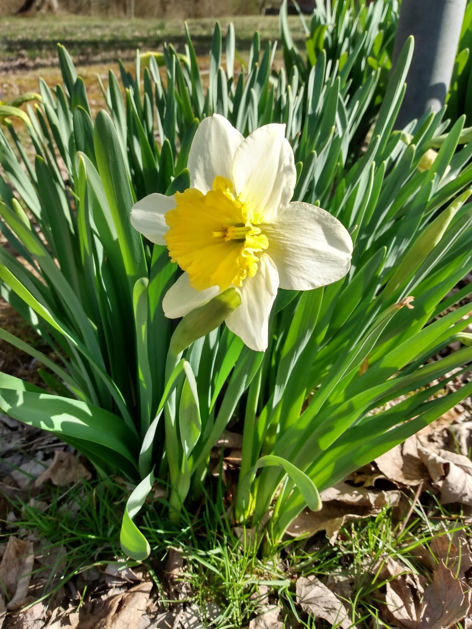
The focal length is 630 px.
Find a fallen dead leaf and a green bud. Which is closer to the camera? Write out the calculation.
Fallen dead leaf: pixel (341, 510), depth ≈ 36.4 cm
Green bud: pixel (204, 319), depth ≈ 22.5 cm
Comparison: 22.5 < 36.4
Closer: green bud
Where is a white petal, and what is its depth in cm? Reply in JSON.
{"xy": [256, 306], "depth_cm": 25.1}
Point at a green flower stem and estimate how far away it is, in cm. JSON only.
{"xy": [247, 450], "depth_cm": 32.7}
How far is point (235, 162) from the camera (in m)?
0.258
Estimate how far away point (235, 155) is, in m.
0.257
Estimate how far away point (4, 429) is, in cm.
43.7
